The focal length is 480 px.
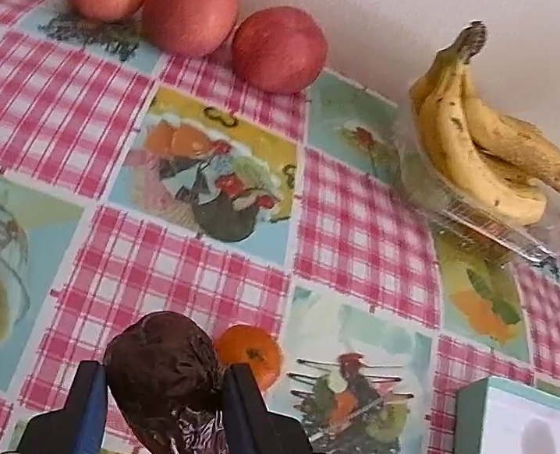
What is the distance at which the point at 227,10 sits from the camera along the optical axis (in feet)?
1.158

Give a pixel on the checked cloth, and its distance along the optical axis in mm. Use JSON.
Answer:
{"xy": [26, 106], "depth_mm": 274}

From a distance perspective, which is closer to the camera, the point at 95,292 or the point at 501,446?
the point at 95,292

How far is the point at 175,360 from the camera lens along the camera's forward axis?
0.117 m

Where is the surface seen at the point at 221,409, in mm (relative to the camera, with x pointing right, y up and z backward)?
(-14, -49, -122)

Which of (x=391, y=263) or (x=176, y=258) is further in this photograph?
(x=391, y=263)

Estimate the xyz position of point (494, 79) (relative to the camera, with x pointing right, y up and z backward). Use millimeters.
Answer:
(233, 152, -455)

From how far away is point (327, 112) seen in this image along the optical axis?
0.424 meters

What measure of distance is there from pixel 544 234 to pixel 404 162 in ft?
0.495

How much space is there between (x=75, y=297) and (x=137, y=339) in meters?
0.130

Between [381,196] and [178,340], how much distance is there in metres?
0.296

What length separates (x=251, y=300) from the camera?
0.912 feet

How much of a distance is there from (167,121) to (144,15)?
0.352ft

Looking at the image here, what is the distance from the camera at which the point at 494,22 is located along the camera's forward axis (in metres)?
0.408

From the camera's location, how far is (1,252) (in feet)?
0.726

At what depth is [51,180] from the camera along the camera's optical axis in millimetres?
257

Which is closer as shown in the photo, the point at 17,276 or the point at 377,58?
the point at 17,276

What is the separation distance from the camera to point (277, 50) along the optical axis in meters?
0.359
